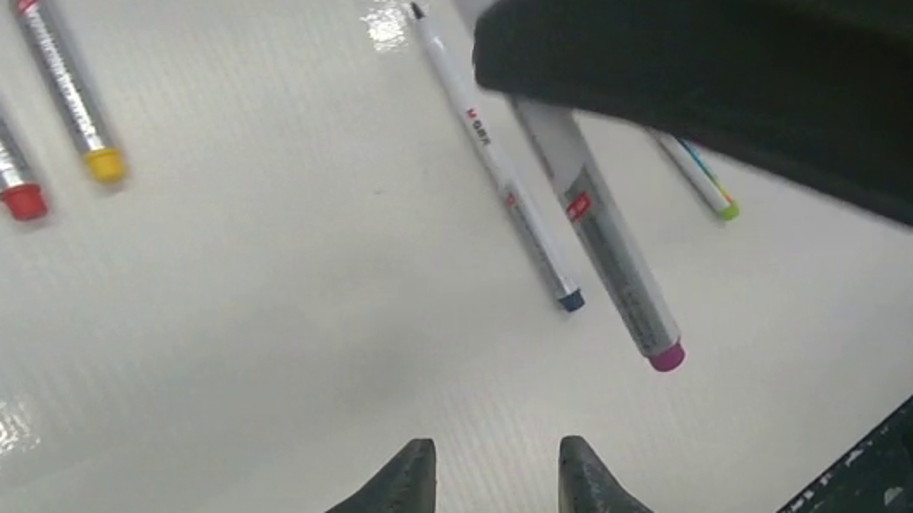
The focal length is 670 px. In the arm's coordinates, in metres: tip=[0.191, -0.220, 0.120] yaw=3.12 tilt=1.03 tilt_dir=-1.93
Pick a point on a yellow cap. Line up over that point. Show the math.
Yellow cap: pixel (105, 164)
Spot straight below the gripper: (364, 436)
Gap right in the image ≈ -0.084 m
Gap up in the image ≈ 0.081 m
Image right, in the arm's axes = (cos(yaw), sin(yaw)) = (cos(3.12), sin(3.12)) = (-1.000, 0.022)
Image up, in the arm's axes = (-sin(yaw), cos(yaw)) = (-0.022, -1.000)
Move = gap right × image right + gap up × image up = -0.084 × (-1.000, 0.022) + 0.081 × (-0.022, -1.000) = (0.082, -0.083) m
Target = tip + move = (0.191, -0.220) + (0.082, -0.083) = (0.273, -0.303) m
Distance to move = √(0.082² + (-0.083)²) = 0.117 m
Lined up before moving (within 0.02 m)? 0.117 ≥ 0.02, so no
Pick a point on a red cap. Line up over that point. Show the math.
Red cap: pixel (26, 202)
Spot straight below the gripper: (364, 436)
Gap right in the image ≈ -0.102 m
Gap up in the image ≈ 0.067 m
Image right, in the arm's axes = (cos(yaw), sin(yaw)) = (cos(3.12), sin(3.12)) = (-1.000, 0.022)
Image up, in the arm's axes = (-sin(yaw), cos(yaw)) = (-0.022, -1.000)
Move = gap right × image right + gap up × image up = -0.102 × (-1.000, 0.022) + 0.067 × (-0.022, -1.000) = (0.101, -0.069) m
Target = tip + move = (0.191, -0.220) + (0.101, -0.069) = (0.292, -0.289) m
Distance to move = √(0.101² + (-0.069)²) = 0.122 m
Lined up before moving (within 0.02 m)? 0.122 ≥ 0.02, so no
